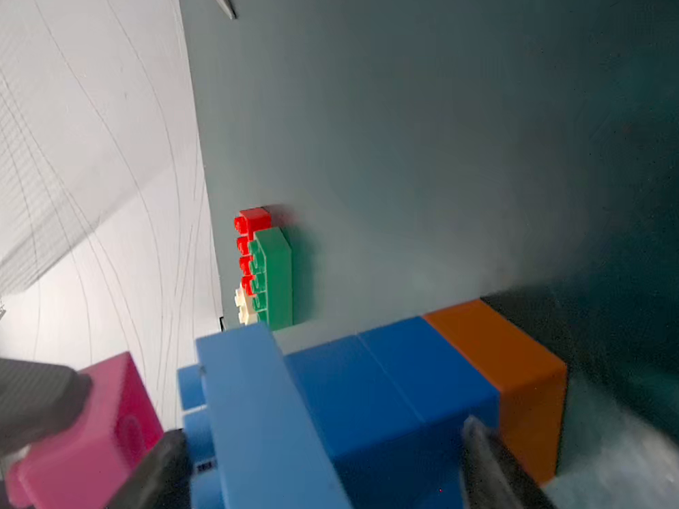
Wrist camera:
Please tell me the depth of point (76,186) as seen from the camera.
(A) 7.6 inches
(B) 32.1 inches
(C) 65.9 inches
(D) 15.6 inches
B
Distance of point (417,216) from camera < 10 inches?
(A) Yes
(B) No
A
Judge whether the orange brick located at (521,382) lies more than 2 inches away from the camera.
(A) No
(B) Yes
B
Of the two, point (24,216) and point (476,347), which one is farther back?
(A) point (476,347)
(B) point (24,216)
B
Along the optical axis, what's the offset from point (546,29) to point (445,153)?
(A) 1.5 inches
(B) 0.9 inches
A
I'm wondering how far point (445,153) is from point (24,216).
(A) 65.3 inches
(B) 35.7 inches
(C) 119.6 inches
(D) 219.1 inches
B
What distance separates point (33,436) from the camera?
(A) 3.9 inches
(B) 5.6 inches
A
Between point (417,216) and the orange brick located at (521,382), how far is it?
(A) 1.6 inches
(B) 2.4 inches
B
